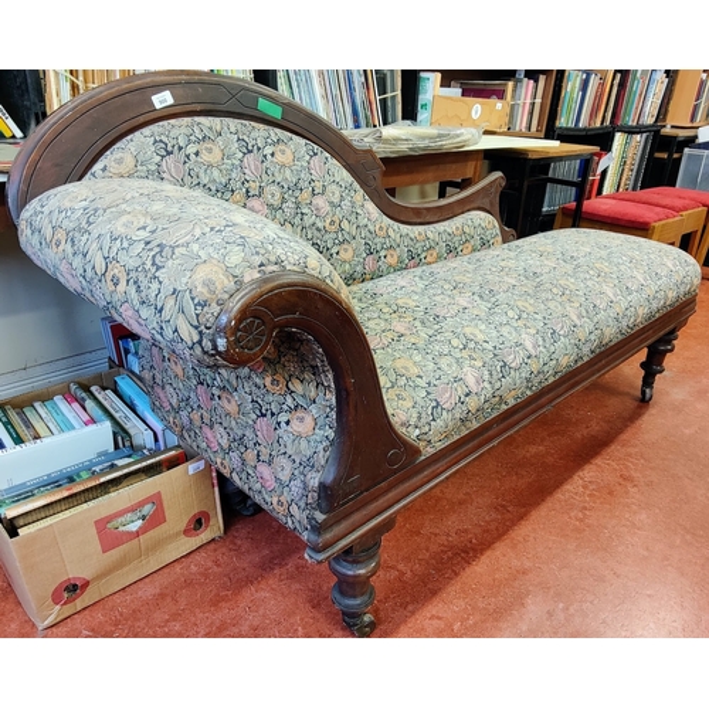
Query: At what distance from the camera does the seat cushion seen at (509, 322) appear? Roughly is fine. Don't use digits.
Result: one hundred sixty-five centimetres
